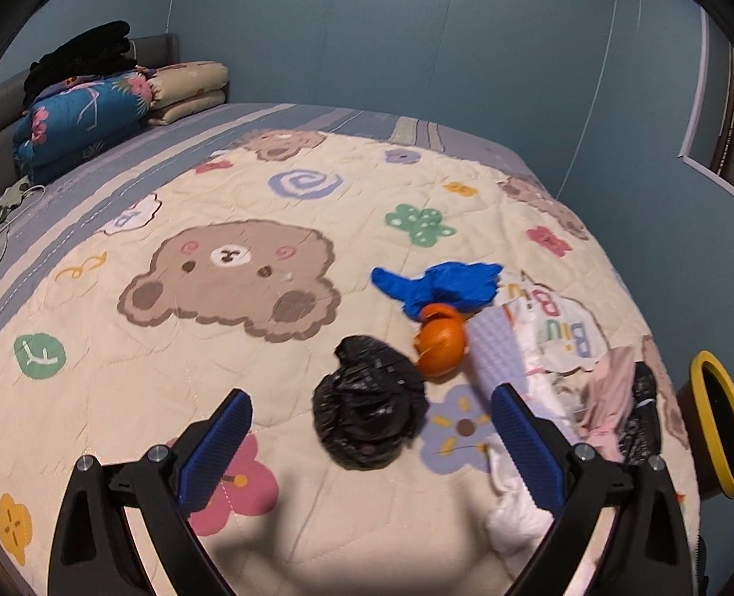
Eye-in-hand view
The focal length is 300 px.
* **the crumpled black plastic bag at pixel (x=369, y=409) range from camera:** 6 inches
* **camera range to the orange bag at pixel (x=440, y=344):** 9 inches
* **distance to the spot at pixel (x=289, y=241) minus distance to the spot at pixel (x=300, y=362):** 4 inches
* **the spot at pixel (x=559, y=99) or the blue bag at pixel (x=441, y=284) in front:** the blue bag at pixel (x=441, y=284)
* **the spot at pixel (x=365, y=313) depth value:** 11 inches
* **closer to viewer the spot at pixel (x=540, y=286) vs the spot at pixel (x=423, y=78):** the spot at pixel (x=540, y=286)
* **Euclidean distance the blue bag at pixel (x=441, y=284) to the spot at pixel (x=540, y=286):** 6 inches
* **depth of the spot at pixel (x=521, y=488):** 5 inches
